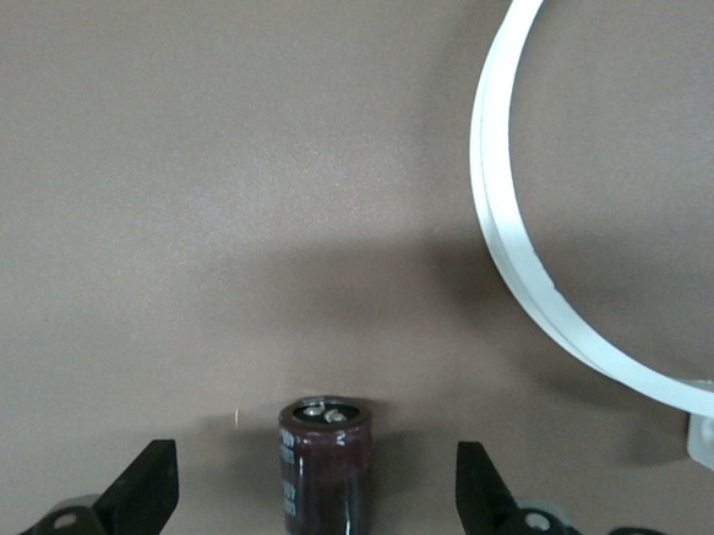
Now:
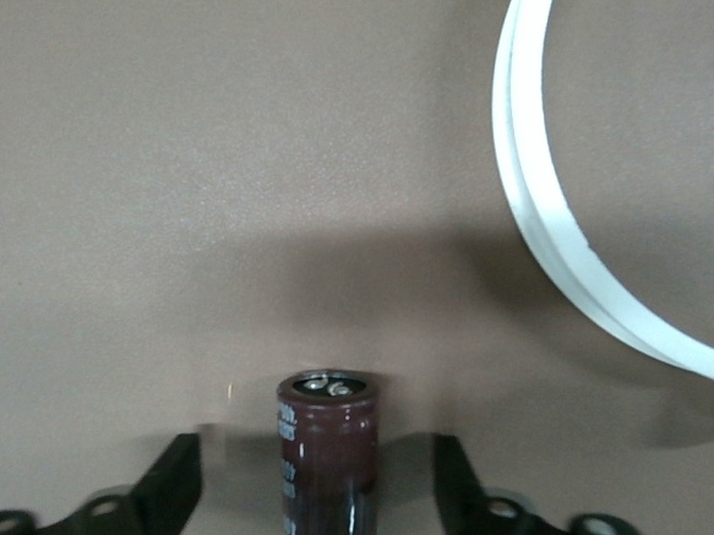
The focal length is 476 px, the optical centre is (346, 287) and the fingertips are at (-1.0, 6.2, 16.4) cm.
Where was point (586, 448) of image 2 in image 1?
[564, 466]
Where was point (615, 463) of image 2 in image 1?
[592, 480]
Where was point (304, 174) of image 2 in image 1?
[300, 191]
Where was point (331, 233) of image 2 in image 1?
[324, 249]
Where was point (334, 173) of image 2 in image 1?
[327, 189]
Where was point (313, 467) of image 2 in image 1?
[312, 488]
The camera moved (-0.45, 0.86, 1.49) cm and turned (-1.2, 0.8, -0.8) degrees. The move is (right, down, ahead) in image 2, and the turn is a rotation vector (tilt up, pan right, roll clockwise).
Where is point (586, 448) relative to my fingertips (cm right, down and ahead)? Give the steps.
Match in image 1: (564, 466)
Lens distortion: small
Corrected for the turn = (564, 466) rotated by (1.2, -0.8, 0.8) degrees = (552, 457)
Parallax in x = 552 - 586 = -34 px
Pixels from centre = 552 - 346 = 206 px
Depth = (focal length × move right - pixels from centre × move ahead) / parallax = (476 × (-0.45) - 206 × 1.49) / (-34) = (-214.2 - 306.94) / (-34) = -521.14 / (-34) = 15.3 cm
Right of the camera = (x - centre x) × depth / focal length = (586 - 346) × 15.3 / 476 = 7.7 cm
Down from the camera = (y - centre y) × depth / focal length = (448 - 287) × 15.3 / 476 = 5.2 cm
From the fingertips = (right, down, depth) - fingertips = (7.7, 5.2, 15.3) - (-1.0, 6.2, 16.4) = (8.7, -1.0, -1.1) cm
Between the fingers? no
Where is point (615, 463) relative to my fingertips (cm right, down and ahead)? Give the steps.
Match in image 1: (592, 480)
Lens distortion: small
Corrected for the turn = (592, 480) rotated by (1.2, -0.8, 0.8) degrees = (579, 470)
Parallax in x = 579 - 615 = -36 px
Pixels from centre = 579 - 346 = 233 px
Depth = (focal length × move right - pixels from centre × move ahead) / parallax = (476 × (-0.45) - 233 × 1.49) / (-36) = (-214.2 - 347.17) / (-36) = -561.37 / (-36) = 15.6 cm
Right of the camera = (x - centre x) × depth / focal length = (615 - 346) × 15.6 / 476 = 8.8 cm
Down from the camera = (y - centre y) × depth / focal length = (463 - 287) × 15.6 / 476 = 5.8 cm
From the fingertips = (right, down, depth) - fingertips = (8.8, 5.8, 15.6) - (-1.0, 6.2, 16.4) = (9.8, -0.4, -0.8) cm
Between the fingers? no
